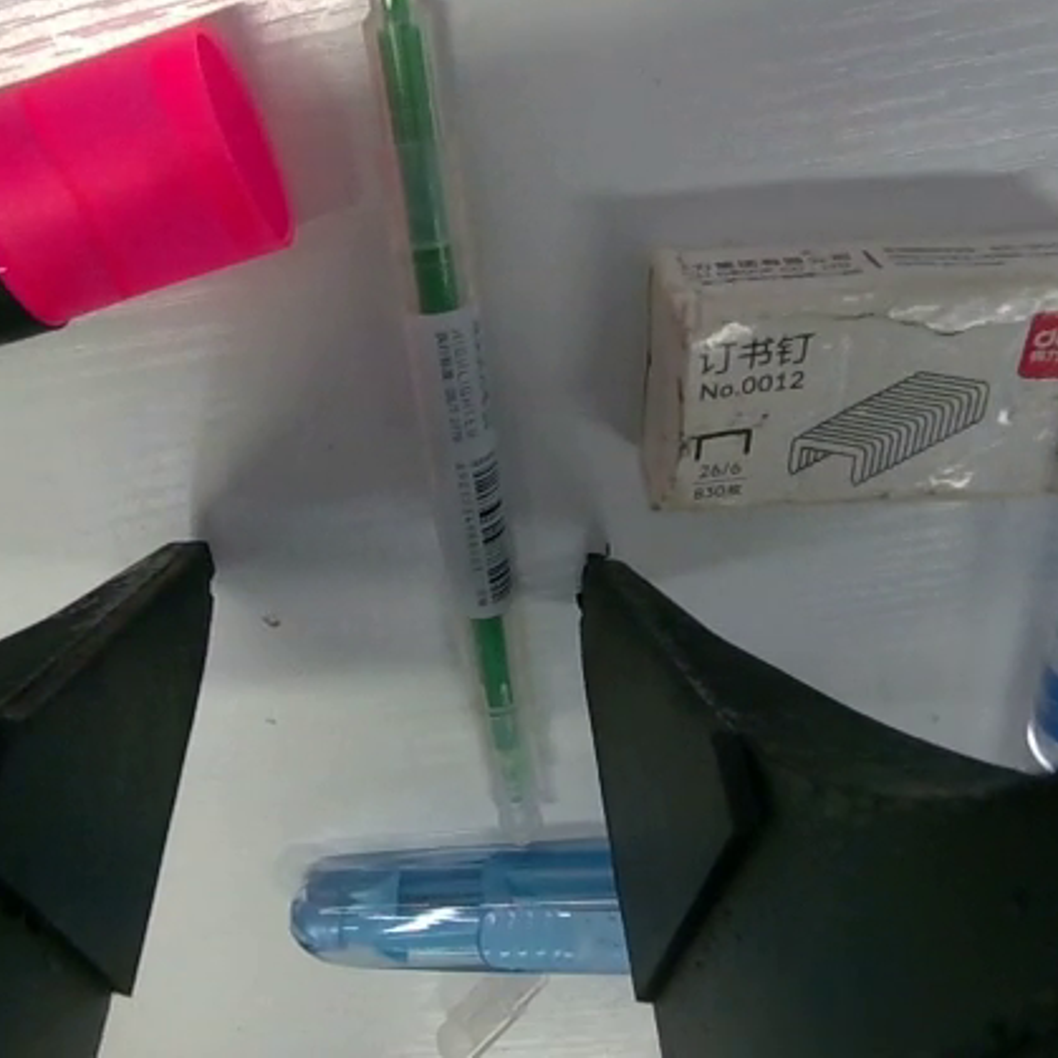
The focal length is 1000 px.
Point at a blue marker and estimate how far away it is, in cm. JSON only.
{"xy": [534, 907], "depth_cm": 17.6}
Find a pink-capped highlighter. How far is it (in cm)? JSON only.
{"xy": [107, 180], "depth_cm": 10.7}
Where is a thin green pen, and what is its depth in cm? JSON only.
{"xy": [443, 289], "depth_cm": 12.2}
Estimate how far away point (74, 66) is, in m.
0.109
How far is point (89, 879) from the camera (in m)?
0.098
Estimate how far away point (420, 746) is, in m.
0.171
